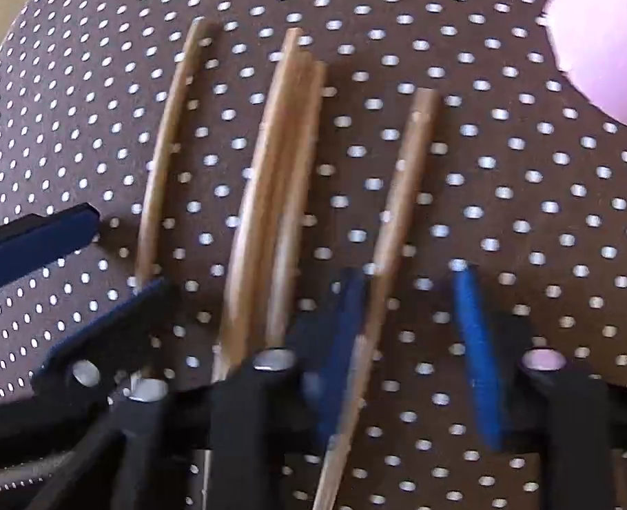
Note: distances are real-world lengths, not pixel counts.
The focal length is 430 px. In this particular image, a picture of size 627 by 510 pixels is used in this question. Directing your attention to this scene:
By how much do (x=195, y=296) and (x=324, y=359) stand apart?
6.3 cm

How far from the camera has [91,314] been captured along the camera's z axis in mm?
143

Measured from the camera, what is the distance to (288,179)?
0.126 metres

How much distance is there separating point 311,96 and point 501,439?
10.6 cm

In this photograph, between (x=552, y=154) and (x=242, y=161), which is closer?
(x=552, y=154)

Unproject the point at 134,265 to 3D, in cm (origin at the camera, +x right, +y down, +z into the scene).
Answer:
(-6.2, 0.6, 13.8)

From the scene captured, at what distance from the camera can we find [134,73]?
14.1 centimetres

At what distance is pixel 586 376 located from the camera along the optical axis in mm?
69

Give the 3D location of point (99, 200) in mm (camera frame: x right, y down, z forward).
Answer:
(-80, -16, 142)

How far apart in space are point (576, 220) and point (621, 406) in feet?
0.208

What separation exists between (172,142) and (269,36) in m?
0.048

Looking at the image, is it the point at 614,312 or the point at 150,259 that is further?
the point at 150,259

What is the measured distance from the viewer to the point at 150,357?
0.449 ft

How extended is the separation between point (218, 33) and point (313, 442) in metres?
0.130

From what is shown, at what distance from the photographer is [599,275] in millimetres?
105

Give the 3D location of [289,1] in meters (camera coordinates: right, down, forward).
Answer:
(-0.012, -0.085, 0.128)

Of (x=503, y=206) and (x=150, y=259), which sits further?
(x=150, y=259)

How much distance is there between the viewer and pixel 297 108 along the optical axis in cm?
12.5

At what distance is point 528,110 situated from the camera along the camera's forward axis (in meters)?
0.111

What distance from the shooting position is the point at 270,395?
7.7 cm

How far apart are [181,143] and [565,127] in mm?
124
